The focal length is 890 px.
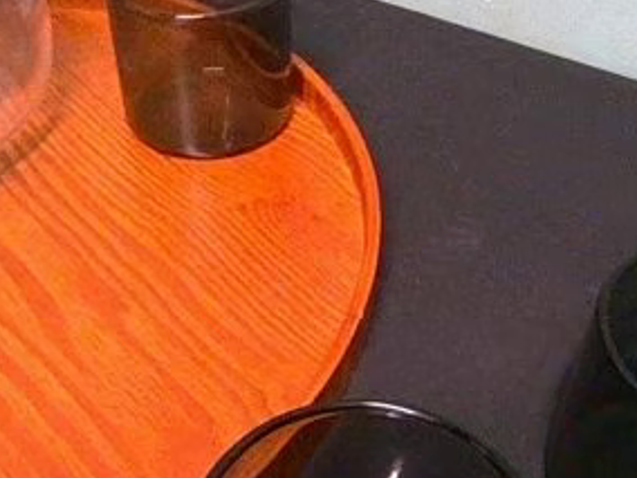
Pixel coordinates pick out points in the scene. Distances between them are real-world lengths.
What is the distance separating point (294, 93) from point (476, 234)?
0.103 metres

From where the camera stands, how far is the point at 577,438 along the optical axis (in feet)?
0.695

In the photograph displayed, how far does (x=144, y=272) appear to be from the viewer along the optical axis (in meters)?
0.290

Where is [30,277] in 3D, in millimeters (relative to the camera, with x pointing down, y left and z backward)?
(13, 94, -287)

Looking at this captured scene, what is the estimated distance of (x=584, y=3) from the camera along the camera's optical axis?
397 mm

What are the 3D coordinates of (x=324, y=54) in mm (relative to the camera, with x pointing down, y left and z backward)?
(-83, -2, -406)

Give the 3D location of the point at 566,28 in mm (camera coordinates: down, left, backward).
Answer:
(-95, -113, -408)

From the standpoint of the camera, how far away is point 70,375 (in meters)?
0.255

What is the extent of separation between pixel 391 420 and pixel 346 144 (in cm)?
16.2

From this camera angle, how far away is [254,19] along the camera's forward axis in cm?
30.6

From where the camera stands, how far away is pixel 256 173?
0.329 metres

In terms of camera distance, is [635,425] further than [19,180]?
No

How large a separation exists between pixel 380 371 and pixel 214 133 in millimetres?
117

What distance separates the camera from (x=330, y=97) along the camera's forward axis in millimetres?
343

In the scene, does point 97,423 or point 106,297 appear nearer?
point 97,423

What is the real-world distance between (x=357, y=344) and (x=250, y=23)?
0.394 ft

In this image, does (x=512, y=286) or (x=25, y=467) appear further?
(x=512, y=286)

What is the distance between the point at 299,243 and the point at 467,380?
7.7cm

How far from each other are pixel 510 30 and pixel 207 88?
174 mm

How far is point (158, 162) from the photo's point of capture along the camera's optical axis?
0.335 metres

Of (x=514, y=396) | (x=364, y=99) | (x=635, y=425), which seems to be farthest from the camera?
(x=364, y=99)

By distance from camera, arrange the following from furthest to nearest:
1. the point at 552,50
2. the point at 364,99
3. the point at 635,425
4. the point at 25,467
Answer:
the point at 552,50
the point at 364,99
the point at 25,467
the point at 635,425

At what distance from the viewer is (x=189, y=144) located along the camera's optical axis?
1.085 feet
